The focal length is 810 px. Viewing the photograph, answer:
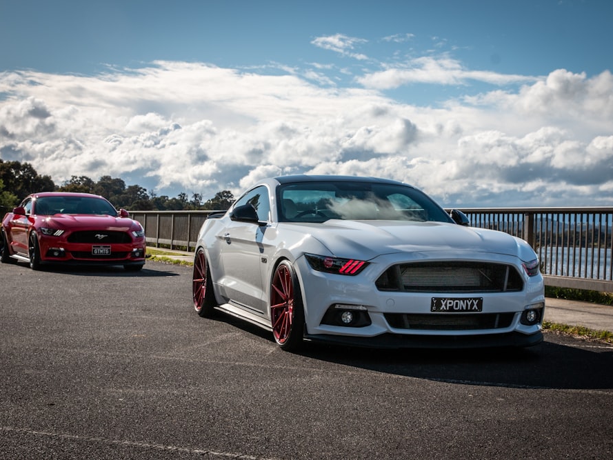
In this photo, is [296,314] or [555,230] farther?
[555,230]

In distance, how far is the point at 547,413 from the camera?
4.70m

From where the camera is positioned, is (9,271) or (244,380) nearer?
(244,380)

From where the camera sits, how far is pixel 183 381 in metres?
5.54

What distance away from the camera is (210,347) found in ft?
22.9

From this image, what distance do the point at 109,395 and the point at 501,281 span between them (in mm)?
3184

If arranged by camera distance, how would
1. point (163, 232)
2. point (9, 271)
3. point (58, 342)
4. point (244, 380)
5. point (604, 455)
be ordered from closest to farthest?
point (604, 455)
point (244, 380)
point (58, 342)
point (9, 271)
point (163, 232)

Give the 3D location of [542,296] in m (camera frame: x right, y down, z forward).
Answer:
(1.96, 0.55, 6.70)

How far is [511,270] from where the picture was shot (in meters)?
6.51

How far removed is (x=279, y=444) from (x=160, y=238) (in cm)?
2409

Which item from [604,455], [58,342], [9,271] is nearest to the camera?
[604,455]

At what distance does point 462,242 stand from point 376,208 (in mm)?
1368

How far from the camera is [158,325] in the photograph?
27.1 ft

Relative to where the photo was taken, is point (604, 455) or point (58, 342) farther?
point (58, 342)

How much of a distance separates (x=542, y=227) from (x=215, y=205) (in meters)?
22.5

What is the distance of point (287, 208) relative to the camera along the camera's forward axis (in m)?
7.67

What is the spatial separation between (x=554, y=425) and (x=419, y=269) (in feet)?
6.81

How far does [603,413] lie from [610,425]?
300mm

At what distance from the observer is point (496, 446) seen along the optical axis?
4.01 m

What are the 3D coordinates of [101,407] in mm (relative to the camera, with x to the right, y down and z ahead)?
(-1191, 1035, 4739)

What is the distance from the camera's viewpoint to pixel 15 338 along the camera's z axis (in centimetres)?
720

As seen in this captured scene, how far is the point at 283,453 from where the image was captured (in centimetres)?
387

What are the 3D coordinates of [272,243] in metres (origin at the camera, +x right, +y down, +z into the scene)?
(-0.30, 0.12, 7.19)
